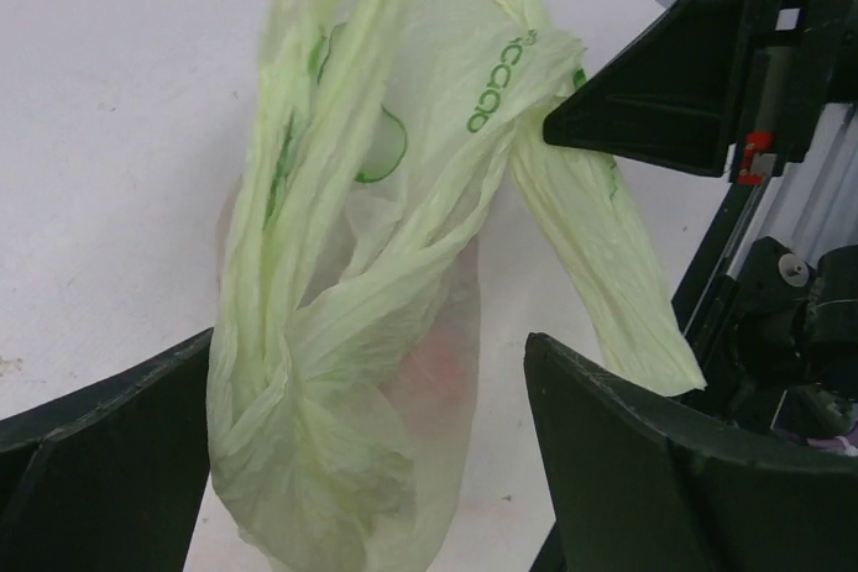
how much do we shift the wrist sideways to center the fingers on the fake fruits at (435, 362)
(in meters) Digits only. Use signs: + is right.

0.032

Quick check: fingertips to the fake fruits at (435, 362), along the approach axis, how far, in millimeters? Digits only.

112

